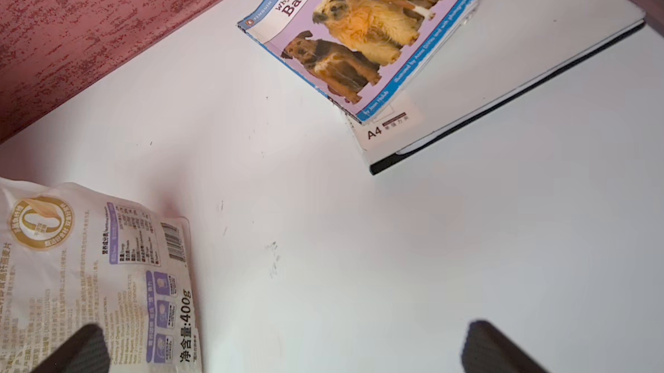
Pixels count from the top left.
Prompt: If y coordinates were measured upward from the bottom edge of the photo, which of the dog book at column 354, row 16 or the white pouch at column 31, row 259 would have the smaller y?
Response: The white pouch

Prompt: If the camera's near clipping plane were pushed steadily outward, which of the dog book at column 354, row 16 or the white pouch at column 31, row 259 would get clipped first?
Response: The white pouch

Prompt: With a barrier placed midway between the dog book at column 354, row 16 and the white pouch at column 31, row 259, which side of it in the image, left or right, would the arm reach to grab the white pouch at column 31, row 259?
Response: Left

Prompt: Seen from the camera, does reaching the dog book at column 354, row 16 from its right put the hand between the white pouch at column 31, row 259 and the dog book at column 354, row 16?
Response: No

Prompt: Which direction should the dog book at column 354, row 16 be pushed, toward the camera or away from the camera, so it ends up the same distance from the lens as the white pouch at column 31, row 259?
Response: Toward the camera

